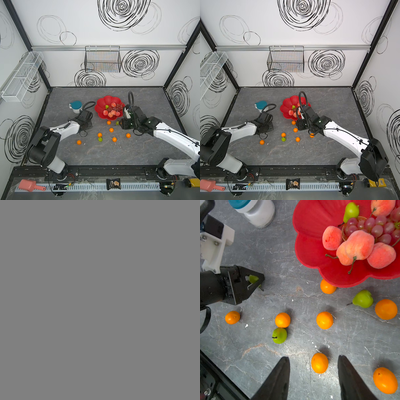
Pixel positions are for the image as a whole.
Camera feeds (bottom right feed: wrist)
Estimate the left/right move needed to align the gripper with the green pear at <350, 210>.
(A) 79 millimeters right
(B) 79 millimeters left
A
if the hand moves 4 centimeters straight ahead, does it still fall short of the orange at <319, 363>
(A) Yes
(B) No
A
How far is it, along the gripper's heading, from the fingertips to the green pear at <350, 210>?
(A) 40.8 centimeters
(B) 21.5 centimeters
B
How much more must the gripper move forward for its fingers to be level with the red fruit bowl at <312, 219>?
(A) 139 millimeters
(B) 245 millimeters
B
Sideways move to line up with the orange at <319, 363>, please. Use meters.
0.014 meters right
